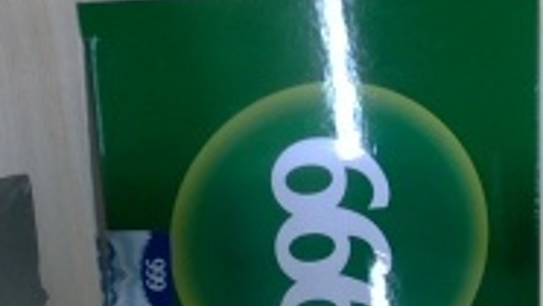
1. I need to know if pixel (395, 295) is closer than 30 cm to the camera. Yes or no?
Yes.
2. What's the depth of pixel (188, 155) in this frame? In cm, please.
I'd estimate 10.4 cm.
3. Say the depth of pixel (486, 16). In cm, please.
Estimated at 10.7 cm.
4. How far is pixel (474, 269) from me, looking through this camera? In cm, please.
Estimated at 11.1 cm.
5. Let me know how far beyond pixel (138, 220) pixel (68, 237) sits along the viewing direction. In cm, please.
My estimate is 7.4 cm.
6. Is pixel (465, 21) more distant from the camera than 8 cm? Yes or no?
Yes.
